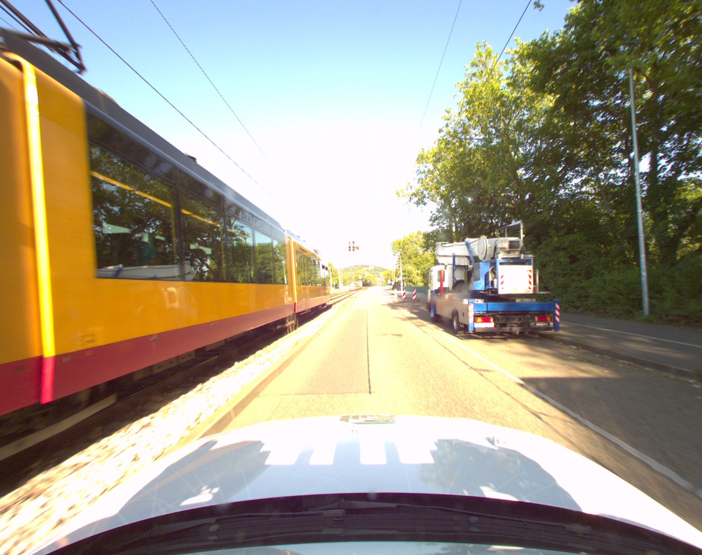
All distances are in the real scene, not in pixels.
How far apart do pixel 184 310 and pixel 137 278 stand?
3.32 ft

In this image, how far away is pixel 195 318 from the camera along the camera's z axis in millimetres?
5287

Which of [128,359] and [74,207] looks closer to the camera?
[74,207]

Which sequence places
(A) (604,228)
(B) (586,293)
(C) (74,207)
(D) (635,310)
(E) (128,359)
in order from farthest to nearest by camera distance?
(A) (604,228) → (B) (586,293) → (D) (635,310) → (E) (128,359) → (C) (74,207)

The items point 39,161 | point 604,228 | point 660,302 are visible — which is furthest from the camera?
point 604,228

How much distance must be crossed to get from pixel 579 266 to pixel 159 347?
17402 mm

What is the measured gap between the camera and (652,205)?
13242 millimetres

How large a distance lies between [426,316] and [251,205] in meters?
11.0

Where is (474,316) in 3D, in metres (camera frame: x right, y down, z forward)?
(3.86, 1.20, 10.50)

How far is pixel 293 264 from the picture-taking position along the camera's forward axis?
1277cm

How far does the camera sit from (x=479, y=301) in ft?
33.0

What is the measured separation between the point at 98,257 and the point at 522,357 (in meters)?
7.31

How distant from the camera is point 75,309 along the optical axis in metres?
3.19

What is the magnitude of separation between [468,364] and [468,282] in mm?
3925

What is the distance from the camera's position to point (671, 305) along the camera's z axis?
9705 mm

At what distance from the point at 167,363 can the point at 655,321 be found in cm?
1297

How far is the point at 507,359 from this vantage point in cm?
691

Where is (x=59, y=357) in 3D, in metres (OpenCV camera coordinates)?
(-2.49, 0.68, 3.02)

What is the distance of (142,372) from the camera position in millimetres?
4459

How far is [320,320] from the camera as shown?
14587 millimetres

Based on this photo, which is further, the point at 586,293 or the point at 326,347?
the point at 586,293

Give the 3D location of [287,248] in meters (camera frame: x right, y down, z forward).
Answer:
(-2.16, -0.97, 11.82)

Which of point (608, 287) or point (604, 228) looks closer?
point (608, 287)
